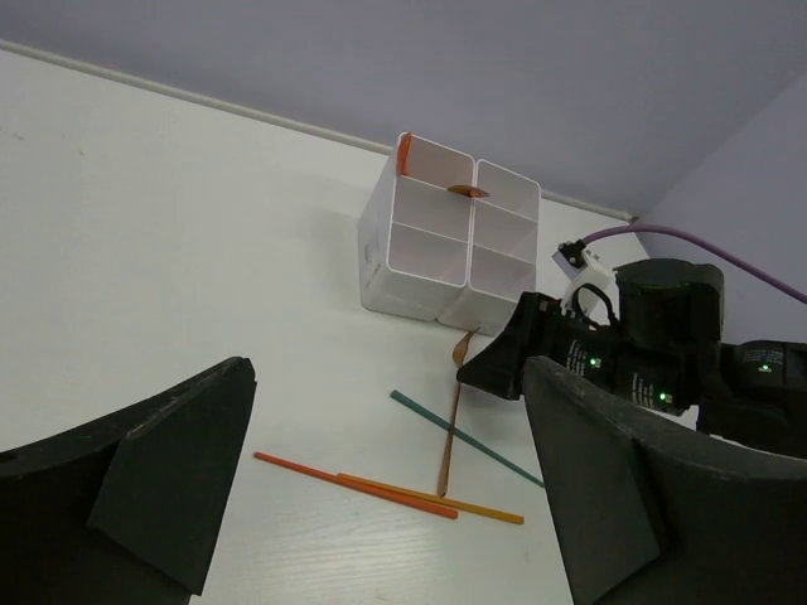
Operator: Depth-wise, the thin brown utensil or the teal stick: which comes first?
Robot: The teal stick.
Operator: Looking at the picture, what's the actual width of the white four-compartment box, in millimeters? No need to be exact.
Robot: 210mm.
